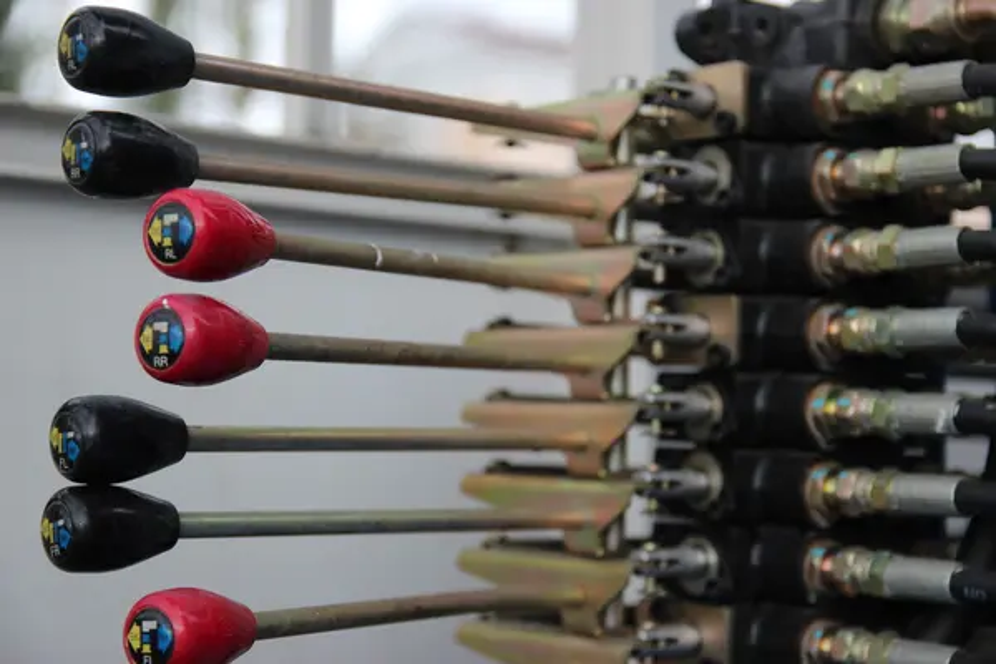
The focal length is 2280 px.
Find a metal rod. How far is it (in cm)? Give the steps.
Pixel: (366, 523)
Edge pixels: (180, 527), (585, 520)
Apparent size = sqrt((585 - 180)^2 + (527 - 520)^2) = 405 px
Physical size: about 17.9 cm
Distance from the camera = focal length * physical size / apparent size = 2280 * 17.9 / 405 = 100.8 cm
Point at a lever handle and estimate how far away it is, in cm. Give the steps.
Pixel: (113, 439)
Edge pixels: (48, 440), (188, 439)
Apparent size = sqrt((188 - 48)^2 + (440 - 439)^2) = 140 px
Physical size: about 5.7 cm
Distance from the camera = focal length * physical size / apparent size = 2280 * 5.7 / 140 = 92.8 cm
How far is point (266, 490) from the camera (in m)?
1.320
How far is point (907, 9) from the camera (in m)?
1.113
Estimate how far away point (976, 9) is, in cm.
107.3
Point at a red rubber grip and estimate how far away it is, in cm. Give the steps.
Pixel: (198, 341)
Edge pixels: (135, 336), (268, 346)
Apparent size = sqrt((268 - 135)^2 + (346 - 336)^2) = 133 px
Physical size: about 5.4 cm
Distance from the camera = focal length * physical size / apparent size = 2280 * 5.4 / 133 = 92.6 cm
